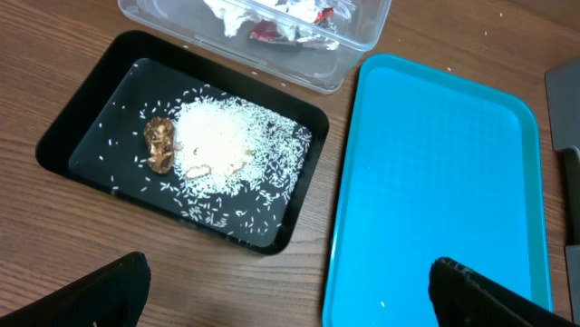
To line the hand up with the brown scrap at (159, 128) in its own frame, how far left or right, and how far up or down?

It's 14.6 cm to the left and 3.5 cm down in the gripper's frame.

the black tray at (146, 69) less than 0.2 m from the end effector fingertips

no

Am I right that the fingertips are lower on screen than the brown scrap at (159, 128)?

Yes.

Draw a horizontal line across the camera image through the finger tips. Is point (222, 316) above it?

No.

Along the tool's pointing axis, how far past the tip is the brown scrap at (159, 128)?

Still 23.9 cm.

